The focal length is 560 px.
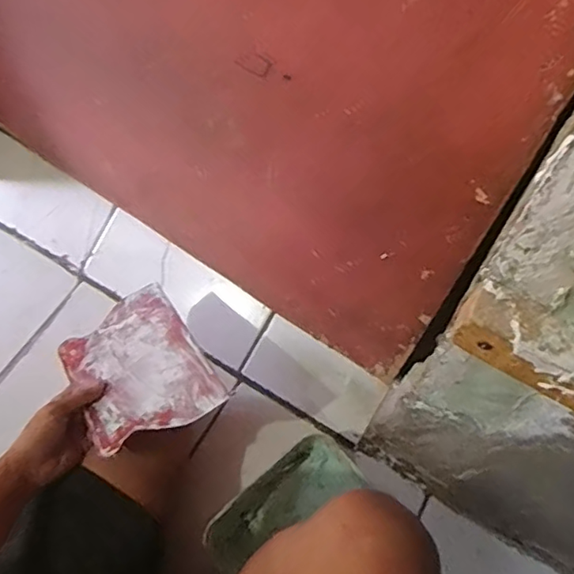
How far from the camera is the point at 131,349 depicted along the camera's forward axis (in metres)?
0.666

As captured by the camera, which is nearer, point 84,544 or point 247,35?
point 247,35

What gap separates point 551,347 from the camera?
28.8 cm

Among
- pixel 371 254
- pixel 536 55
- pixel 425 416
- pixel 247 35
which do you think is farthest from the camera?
pixel 425 416

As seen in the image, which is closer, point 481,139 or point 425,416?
point 481,139

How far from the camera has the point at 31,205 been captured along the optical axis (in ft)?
3.061

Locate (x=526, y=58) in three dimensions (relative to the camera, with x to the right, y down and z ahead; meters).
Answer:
(0.115, -0.111, 0.272)

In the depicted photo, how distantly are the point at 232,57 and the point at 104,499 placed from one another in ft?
1.543

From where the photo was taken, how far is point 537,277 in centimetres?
27.9

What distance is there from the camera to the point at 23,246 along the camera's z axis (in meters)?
0.926

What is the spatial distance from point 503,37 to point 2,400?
806mm

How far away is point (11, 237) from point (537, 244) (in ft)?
2.887

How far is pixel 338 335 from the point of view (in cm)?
70.4

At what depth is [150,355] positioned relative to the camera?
657 millimetres

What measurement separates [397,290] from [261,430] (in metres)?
0.359

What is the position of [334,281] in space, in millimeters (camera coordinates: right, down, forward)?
(50, -5, 599)

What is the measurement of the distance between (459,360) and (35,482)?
445mm

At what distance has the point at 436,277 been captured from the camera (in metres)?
0.472

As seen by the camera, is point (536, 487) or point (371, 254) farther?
point (536, 487)

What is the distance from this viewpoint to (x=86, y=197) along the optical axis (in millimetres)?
910

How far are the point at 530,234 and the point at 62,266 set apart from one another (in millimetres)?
796

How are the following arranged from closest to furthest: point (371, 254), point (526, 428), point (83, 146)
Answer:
point (526, 428)
point (371, 254)
point (83, 146)

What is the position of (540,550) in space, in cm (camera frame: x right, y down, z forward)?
(32.0, 33.3, 71.1)
